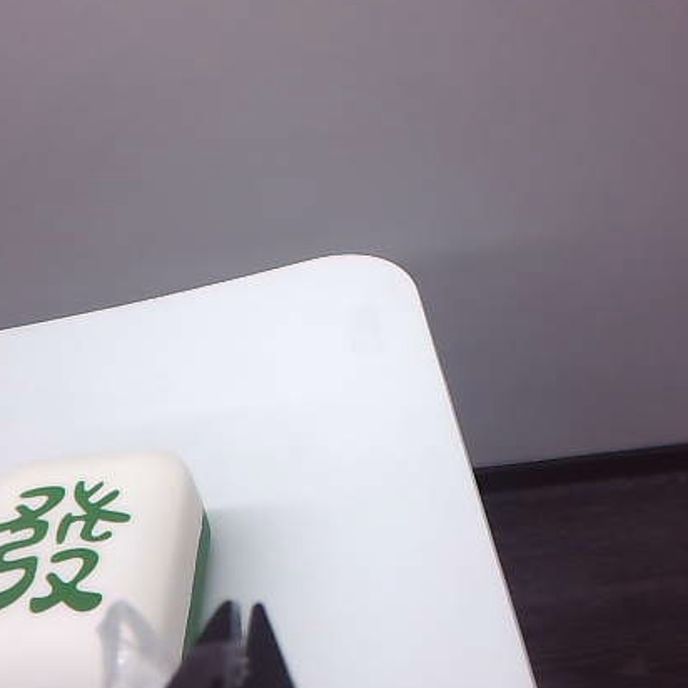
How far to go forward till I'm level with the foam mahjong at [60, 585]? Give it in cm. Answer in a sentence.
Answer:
Measured along the approach axis, the fingertips are short of the foam mahjong at [60, 585] by 10.8 centimetres.
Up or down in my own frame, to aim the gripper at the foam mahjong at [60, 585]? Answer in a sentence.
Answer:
In the gripper's frame, the vertical direction toward the foam mahjong at [60, 585] is down.
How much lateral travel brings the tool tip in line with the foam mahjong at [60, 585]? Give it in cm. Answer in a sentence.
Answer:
The off-center distance of the foam mahjong at [60, 585] from the gripper centerline is 7.7 centimetres to the left.
